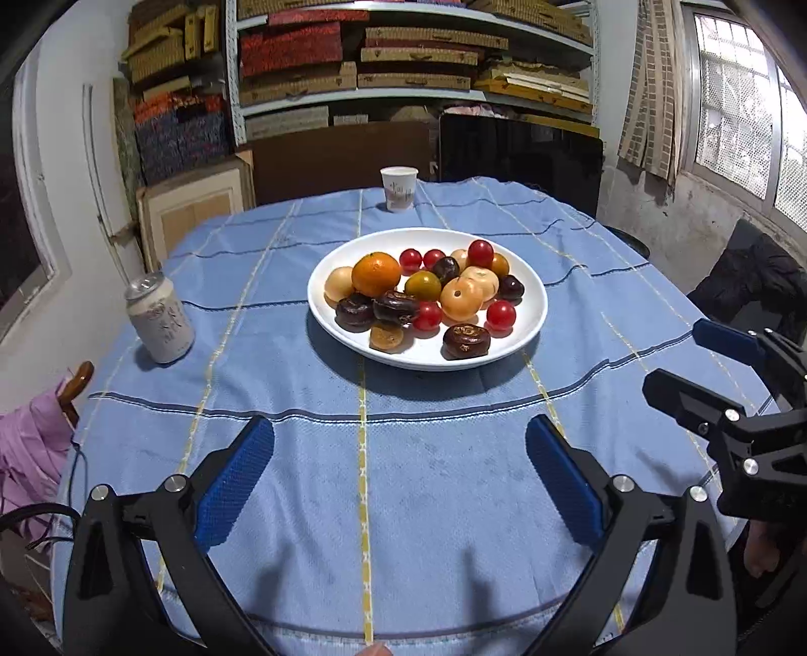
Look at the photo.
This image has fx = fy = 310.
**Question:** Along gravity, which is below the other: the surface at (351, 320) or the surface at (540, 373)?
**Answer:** surface at (540, 373)

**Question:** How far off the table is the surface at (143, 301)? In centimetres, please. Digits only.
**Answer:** 7.9

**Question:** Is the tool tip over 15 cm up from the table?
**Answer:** No

